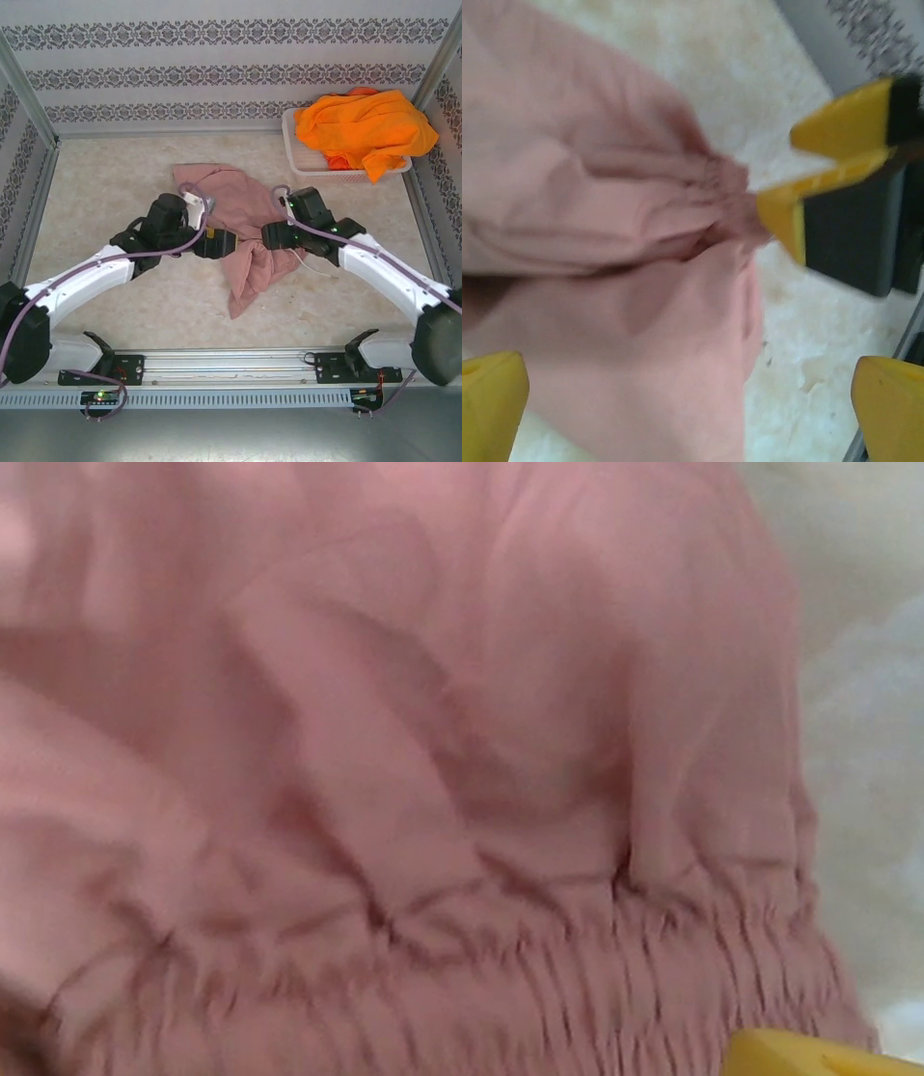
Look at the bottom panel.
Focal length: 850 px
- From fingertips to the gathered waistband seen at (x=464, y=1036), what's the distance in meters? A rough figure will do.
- 0.04 m from the fingertips.
